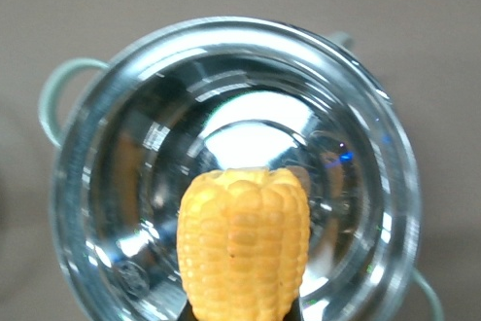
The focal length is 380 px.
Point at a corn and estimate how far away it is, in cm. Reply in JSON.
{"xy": [243, 226], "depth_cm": 12.3}
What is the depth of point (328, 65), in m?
0.22
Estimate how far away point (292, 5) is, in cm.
36.0
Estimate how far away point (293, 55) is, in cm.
22.7
